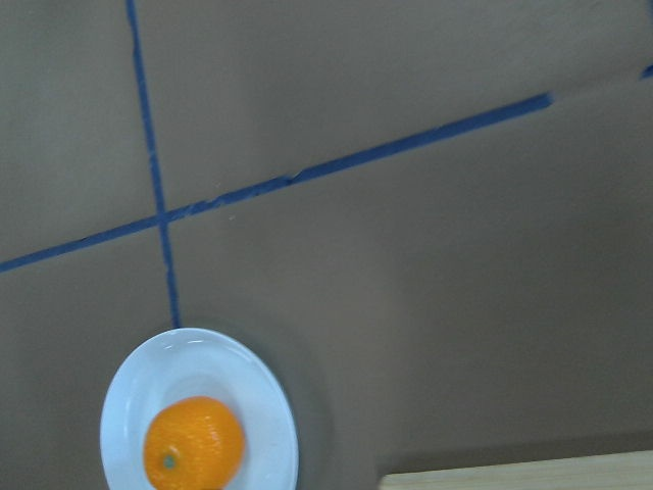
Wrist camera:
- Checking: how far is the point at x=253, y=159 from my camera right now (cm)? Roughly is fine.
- Looks like 40 centimetres.
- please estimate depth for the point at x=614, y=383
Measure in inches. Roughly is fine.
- Its depth is about 12 inches.
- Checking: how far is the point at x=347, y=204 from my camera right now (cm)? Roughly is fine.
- The point at x=347, y=204 sits about 37 centimetres away.
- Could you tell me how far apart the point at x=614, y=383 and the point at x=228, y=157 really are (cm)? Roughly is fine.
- Around 33 centimetres, point to point.
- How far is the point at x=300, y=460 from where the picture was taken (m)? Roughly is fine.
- The point at x=300, y=460 sits about 0.37 metres away.
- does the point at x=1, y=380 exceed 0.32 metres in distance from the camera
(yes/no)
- Yes
